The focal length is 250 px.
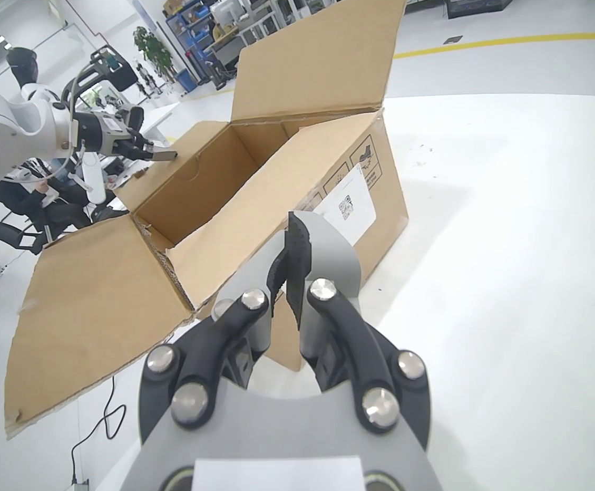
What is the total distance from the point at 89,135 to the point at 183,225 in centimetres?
18.9

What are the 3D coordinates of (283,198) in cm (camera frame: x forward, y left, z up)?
(21.5, 1.4, 3.9)

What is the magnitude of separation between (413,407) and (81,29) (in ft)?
24.16

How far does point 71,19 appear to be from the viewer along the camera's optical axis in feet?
13.47

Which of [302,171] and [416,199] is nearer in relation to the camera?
[302,171]

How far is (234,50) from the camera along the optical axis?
4.32 meters

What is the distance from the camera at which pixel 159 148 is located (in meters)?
0.41

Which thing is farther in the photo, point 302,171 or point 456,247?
point 456,247

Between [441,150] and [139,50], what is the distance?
6670 millimetres

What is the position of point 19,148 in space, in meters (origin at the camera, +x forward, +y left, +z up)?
(0.262, 0.328, 0.113)

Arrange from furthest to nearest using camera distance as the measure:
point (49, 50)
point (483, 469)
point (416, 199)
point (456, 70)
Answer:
point (49, 50) > point (456, 70) > point (416, 199) > point (483, 469)

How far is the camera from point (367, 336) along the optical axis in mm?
74

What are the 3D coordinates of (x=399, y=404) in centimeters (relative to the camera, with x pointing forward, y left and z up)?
(6.4, -2.5, -4.0)

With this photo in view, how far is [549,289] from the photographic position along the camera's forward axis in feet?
0.73

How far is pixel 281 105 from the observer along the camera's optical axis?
31.9cm

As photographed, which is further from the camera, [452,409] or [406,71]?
[406,71]

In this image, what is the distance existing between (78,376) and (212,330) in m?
0.14

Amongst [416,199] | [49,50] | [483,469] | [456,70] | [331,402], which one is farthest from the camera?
[49,50]

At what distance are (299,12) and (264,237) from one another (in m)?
5.48

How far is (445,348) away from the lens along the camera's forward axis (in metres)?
0.24

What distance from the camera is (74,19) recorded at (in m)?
4.12

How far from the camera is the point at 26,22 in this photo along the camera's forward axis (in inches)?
152.24

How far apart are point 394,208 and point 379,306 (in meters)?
0.11
